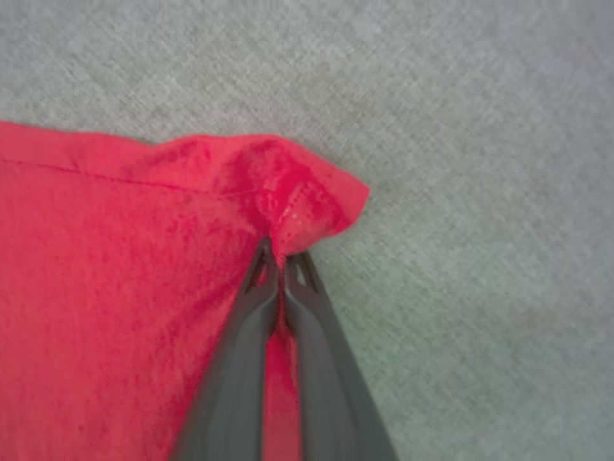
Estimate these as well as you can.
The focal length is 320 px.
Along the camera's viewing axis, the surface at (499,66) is 10.8 centimetres out.
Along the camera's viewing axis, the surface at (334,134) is 10.0 centimetres out.
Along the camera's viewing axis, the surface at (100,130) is 8.9 centimetres out.
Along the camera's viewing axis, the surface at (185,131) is 9.3 centimetres out.
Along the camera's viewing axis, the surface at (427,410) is 11.7 centimetres out.
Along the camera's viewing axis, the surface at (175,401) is 9.7 centimetres out.
